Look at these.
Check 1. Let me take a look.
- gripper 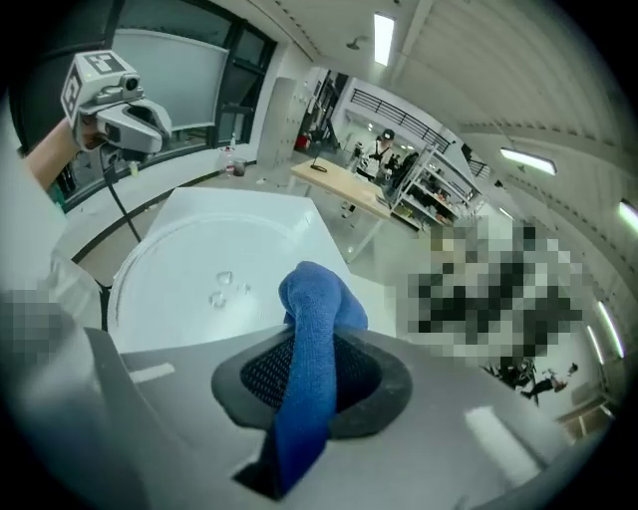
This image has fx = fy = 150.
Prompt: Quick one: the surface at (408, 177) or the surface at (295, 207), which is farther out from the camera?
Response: the surface at (408, 177)

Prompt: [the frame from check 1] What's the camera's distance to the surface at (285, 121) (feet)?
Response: about 7.3 feet

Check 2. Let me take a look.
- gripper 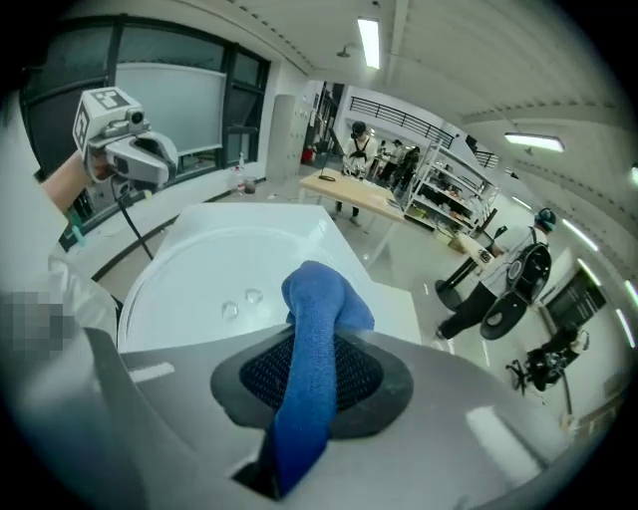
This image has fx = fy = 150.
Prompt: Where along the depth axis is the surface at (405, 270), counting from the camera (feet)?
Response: about 6.1 feet

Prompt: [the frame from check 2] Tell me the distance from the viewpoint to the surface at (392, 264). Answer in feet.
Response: about 6.2 feet

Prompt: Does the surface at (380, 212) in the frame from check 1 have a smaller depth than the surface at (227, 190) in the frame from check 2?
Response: yes

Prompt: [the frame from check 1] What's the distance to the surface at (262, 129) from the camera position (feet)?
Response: about 7.7 feet

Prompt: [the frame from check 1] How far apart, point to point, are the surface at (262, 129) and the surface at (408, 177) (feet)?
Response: about 11.2 feet

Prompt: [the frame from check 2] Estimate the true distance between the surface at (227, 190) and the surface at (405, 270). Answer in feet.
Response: about 10.1 feet

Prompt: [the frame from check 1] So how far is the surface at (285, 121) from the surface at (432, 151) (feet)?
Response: about 9.7 feet

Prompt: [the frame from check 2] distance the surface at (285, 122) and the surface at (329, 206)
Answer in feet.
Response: about 6.0 feet

